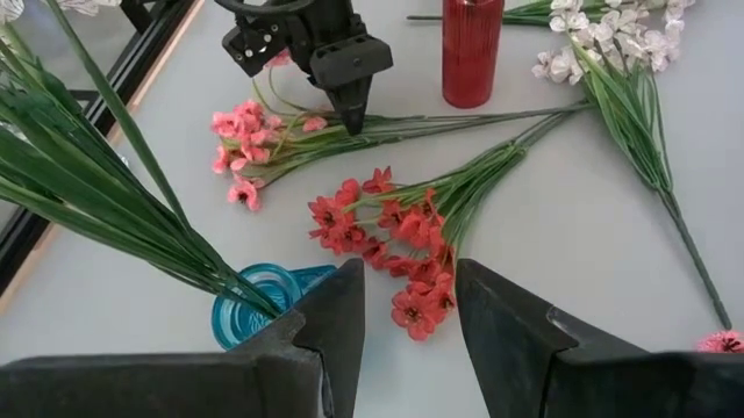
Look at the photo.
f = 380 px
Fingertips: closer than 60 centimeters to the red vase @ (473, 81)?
Yep.
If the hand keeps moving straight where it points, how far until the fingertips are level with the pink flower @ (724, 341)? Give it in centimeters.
About 11.0 centimeters.
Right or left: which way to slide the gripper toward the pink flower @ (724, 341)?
Right.
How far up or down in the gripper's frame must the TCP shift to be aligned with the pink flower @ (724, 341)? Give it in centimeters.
Down 11.1 centimeters.
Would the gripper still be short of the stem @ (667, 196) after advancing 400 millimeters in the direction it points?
Nope.
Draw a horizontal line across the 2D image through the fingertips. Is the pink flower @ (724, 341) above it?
Nope.
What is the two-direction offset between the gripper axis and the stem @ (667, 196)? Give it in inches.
Right 9.1 inches, down 1.5 inches.
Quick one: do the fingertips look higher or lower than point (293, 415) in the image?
Higher.
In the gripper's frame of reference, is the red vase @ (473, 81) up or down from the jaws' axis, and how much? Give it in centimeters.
Up 5.1 centimeters.
